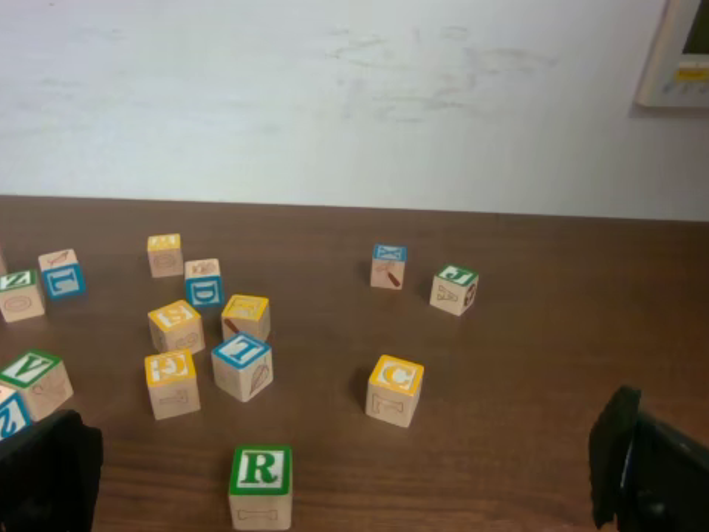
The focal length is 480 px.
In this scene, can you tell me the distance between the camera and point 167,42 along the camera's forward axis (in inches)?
20.63

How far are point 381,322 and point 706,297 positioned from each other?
32.4 centimetres

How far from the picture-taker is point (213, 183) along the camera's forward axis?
61.0 cm

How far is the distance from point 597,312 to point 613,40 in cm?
30.8

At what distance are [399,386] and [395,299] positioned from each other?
149 millimetres

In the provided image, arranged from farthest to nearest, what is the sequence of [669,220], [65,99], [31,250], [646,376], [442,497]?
[669,220] → [65,99] → [31,250] → [646,376] → [442,497]

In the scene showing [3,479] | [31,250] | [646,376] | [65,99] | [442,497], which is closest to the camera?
[3,479]

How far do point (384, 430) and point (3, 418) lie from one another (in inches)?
9.20

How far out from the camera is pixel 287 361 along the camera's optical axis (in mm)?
363

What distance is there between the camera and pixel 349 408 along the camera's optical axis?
1.069 feet

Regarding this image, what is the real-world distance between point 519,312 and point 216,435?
28.1cm

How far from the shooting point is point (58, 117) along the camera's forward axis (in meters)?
0.562

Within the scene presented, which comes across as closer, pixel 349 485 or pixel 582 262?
pixel 349 485

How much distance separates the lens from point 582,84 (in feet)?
1.837

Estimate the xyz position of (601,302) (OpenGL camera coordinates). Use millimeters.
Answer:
(230, -34, -464)

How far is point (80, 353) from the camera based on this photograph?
35.5cm

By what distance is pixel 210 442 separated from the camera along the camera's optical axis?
293 mm

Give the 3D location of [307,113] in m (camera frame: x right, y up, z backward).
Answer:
(-0.056, 0.182, -0.568)

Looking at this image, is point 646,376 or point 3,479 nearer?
point 3,479

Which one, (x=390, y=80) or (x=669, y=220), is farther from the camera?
(x=669, y=220)

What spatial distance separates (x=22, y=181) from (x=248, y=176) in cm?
30.5

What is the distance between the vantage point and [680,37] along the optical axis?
1.753 ft

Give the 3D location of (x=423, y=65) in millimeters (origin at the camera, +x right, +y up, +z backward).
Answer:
(76, 226, -545)
